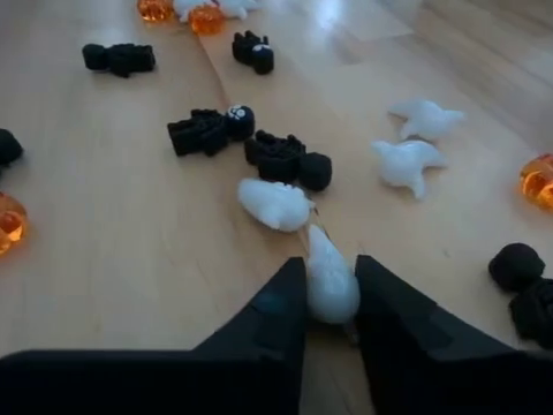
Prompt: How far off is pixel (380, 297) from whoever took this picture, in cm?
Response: 7.8 centimeters

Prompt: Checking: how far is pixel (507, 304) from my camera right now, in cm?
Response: 9.3 centimeters

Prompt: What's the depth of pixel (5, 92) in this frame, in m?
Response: 0.159 meters

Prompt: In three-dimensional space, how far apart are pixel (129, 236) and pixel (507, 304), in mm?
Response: 104 millimeters

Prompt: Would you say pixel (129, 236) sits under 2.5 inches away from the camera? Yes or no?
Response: no

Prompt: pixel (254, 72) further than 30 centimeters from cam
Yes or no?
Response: no

